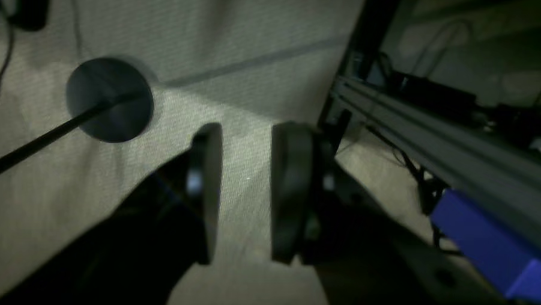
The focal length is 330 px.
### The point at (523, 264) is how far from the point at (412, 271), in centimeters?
My estimate is 22.2 centimeters.

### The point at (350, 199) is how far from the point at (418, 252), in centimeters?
My estimate is 2.2 centimeters.

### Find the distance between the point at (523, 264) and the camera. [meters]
The camera is 0.221 meters from the point at (523, 264).

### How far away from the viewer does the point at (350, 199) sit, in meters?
0.083 meters.

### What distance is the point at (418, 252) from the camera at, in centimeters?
It's roughly 6.5 centimeters from the lens.

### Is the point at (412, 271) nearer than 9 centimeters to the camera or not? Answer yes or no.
yes

